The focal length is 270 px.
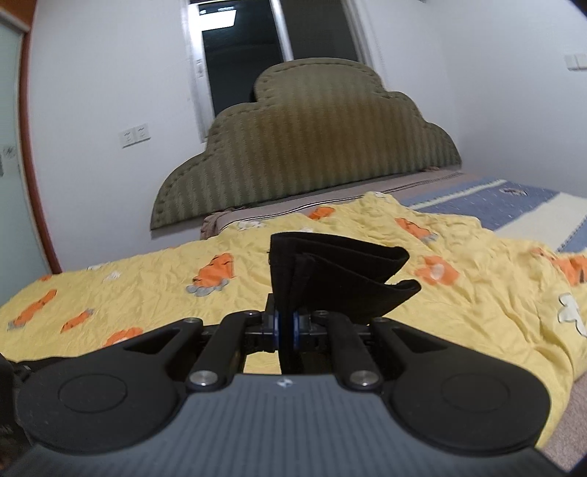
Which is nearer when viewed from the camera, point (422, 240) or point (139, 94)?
point (422, 240)

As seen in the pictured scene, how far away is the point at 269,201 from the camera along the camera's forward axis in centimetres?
148.8

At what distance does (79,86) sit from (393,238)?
1.790 metres

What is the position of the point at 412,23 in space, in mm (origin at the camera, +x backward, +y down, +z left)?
(-1440, -1634, -968)

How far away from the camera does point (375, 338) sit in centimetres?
8.1

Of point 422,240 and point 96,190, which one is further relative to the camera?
point 96,190

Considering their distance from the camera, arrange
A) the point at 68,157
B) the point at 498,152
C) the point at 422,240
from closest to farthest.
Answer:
the point at 422,240 < the point at 68,157 < the point at 498,152

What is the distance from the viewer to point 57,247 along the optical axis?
1.246m

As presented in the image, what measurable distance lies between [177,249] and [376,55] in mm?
1700

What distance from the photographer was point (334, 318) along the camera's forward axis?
3.79 inches

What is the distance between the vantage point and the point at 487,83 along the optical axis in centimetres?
130.1

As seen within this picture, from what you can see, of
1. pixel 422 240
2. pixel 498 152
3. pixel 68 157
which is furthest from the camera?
pixel 498 152

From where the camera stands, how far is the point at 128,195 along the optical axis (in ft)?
4.331

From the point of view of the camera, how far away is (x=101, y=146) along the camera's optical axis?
1211 millimetres

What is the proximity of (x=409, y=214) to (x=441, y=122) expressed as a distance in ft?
4.844

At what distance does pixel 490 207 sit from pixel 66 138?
2.132 meters

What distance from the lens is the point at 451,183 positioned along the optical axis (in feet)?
4.023

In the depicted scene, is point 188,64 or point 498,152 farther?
point 498,152

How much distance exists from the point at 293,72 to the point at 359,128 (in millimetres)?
515

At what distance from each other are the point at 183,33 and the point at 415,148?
5.480 ft

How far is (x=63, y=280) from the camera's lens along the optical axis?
2.262 feet

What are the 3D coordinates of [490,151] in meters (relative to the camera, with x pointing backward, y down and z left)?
(-1.495, -0.615, -1.489)

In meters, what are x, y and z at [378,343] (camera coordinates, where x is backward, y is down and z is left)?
(-0.077, 0.034, -0.029)
